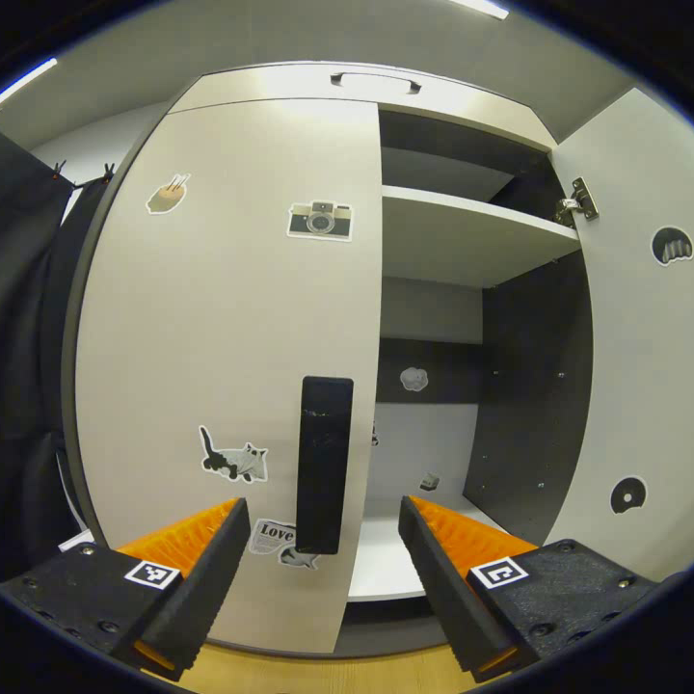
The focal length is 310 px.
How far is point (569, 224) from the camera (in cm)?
25.5
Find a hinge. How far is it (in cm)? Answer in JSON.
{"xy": [566, 210], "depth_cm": 24.6}
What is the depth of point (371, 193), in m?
0.230
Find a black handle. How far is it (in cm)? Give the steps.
Position in the image: (326, 391)
Endpoints: (297, 463), (346, 467)
Size in the image = sqrt((346 - 297)**2 + (467 - 463)**2) = 49 px
Actual size ~ 3.0 cm
Depth = focal length * actual size / size in the image = 310 * 3.0 / 49 = 19.0 cm
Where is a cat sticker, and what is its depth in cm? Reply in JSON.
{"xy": [236, 464], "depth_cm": 21.2}
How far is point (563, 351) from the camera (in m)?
0.308
